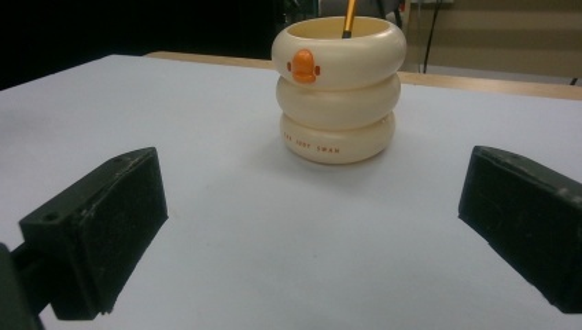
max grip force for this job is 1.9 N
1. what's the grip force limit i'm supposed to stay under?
the grip force limit is 1.9 N.
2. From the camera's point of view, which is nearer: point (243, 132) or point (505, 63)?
Point (243, 132).
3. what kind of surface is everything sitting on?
it's a flat white tabletop.
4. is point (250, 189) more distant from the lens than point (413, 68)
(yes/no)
No.
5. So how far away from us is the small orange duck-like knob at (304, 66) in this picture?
200mm.
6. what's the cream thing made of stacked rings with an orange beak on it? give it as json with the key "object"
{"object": "cup"}
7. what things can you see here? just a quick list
cream ringed cup, thin stick in it, black gripper fingers, white tabletop, cables
